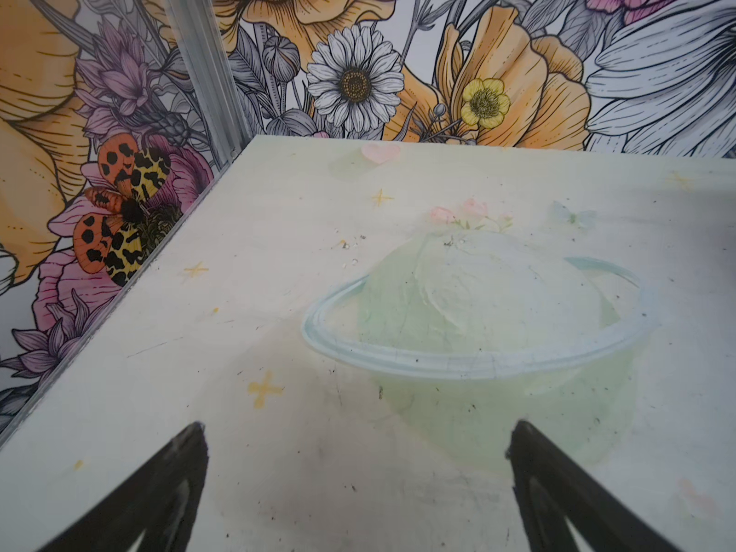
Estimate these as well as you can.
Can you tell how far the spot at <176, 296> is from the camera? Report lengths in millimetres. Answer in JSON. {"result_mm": 263}
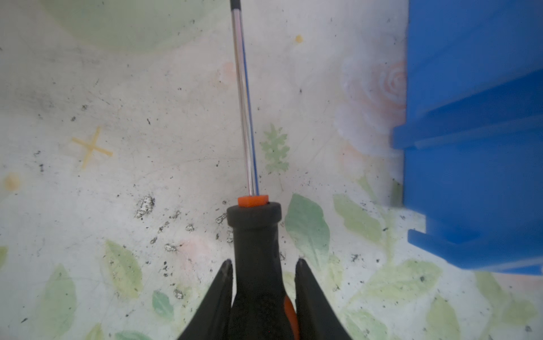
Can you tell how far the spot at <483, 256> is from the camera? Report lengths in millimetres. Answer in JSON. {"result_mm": 79}
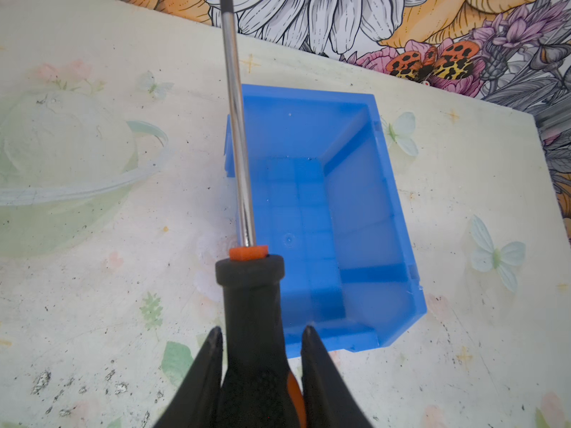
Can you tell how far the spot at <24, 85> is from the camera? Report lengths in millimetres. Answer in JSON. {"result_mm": 262}
